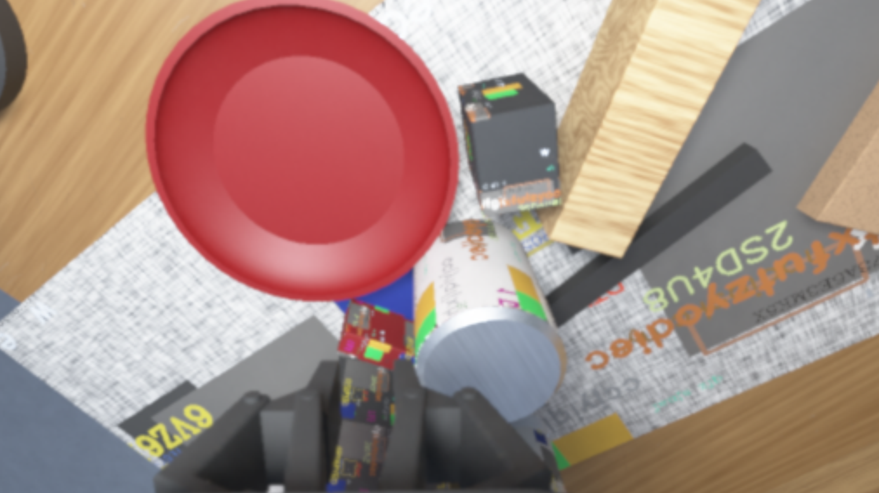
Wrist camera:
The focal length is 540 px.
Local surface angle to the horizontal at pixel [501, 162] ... 0°
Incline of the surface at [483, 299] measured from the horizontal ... 89°
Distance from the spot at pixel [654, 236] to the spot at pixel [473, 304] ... 0.15 m
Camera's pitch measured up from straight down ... 26°
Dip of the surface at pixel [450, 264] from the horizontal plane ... 90°
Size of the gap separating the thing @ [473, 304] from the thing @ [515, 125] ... 0.03 m
